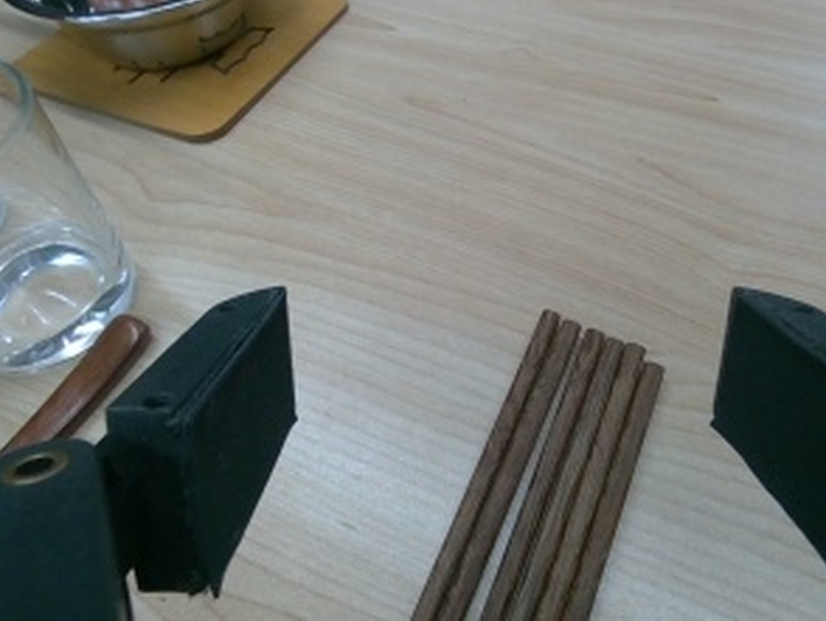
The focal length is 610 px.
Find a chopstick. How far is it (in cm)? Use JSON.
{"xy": [571, 501], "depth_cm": 18.1}
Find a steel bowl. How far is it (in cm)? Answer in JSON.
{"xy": [167, 35], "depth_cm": 29.1}
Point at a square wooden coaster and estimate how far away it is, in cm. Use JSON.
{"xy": [192, 99], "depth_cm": 30.2}
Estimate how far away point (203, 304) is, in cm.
23.3
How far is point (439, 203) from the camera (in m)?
0.262
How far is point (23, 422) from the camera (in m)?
0.206
